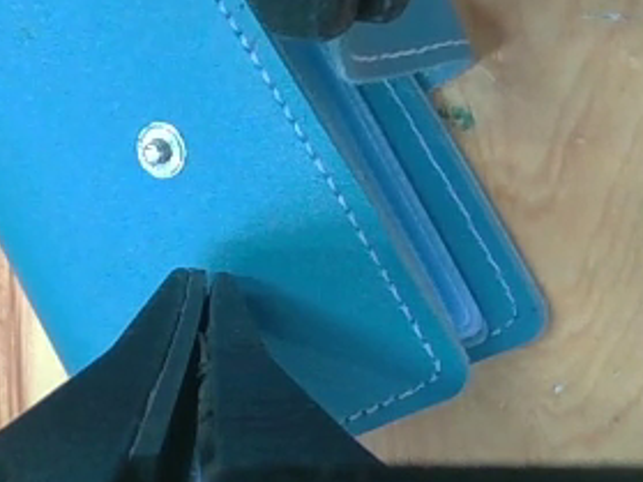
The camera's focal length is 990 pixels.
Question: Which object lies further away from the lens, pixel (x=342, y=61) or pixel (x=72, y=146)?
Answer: pixel (x=72, y=146)

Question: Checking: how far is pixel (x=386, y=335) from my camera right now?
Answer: 141 millimetres

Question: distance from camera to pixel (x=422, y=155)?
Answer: 154 millimetres

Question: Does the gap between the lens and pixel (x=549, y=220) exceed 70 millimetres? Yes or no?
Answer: yes

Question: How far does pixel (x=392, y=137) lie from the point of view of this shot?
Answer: 153 millimetres

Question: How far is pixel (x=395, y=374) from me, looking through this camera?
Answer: 143 millimetres

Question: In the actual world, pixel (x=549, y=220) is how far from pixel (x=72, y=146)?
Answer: 76 millimetres

